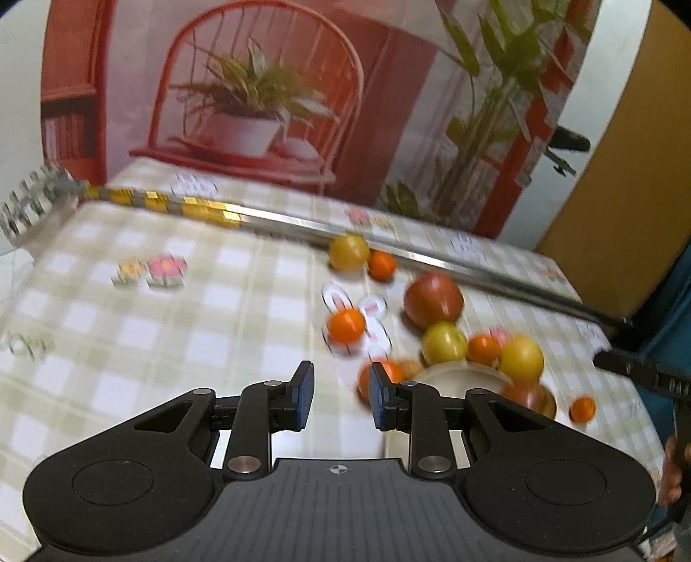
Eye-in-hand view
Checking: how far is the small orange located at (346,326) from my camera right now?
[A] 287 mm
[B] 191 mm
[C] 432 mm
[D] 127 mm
A
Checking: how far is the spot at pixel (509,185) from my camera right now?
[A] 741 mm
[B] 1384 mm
A
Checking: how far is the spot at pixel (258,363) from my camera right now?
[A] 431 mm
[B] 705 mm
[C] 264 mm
C
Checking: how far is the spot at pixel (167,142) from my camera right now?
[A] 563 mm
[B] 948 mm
A
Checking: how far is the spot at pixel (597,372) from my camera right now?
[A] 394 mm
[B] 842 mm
A
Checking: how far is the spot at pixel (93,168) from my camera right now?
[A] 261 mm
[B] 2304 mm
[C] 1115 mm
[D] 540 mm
D
